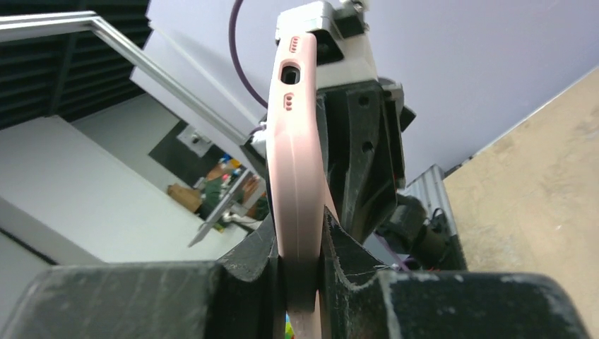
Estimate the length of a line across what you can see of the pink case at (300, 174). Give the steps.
Actual size ≈ 1.4 cm
Edges: (269, 178), (323, 172)
Size in the image = sqrt((323 - 269)^2 + (178 - 172)^2) = 54 px
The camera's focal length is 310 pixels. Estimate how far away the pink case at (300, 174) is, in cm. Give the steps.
Distance = focal length * actual size / size in the image = 310 * 1.4 / 54 = 8.0 cm
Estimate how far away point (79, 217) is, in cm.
232.8
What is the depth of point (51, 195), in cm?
230.3
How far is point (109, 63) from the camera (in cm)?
298.6
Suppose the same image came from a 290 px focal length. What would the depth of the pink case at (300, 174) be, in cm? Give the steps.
Distance = focal length * actual size / size in the image = 290 * 1.4 / 54 = 7.5 cm
